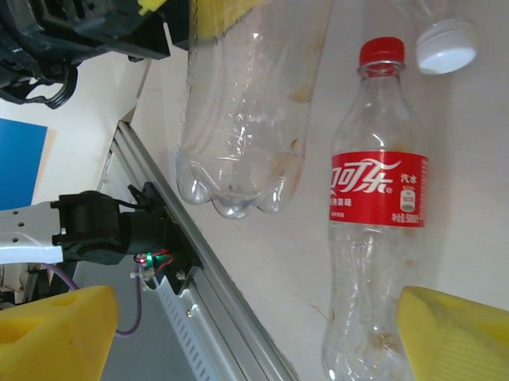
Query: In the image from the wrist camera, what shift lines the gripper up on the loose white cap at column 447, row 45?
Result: Approximately 4.4 inches right and 2.6 inches up.
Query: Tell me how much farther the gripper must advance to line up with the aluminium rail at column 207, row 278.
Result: About 9.4 inches.
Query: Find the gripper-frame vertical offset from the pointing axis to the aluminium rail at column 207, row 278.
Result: Shift 8.2 inches down.
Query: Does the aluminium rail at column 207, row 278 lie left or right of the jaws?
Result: Left, that's it.
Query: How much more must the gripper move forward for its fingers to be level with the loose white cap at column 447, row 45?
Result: The loose white cap at column 447, row 45 is 5.2 inches ahead.
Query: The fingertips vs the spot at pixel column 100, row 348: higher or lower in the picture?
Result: In the picture, the fingertips appear higher than the spot at pixel column 100, row 348.
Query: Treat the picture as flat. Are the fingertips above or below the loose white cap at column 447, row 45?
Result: In the picture, the fingertips are below the loose white cap at column 447, row 45.
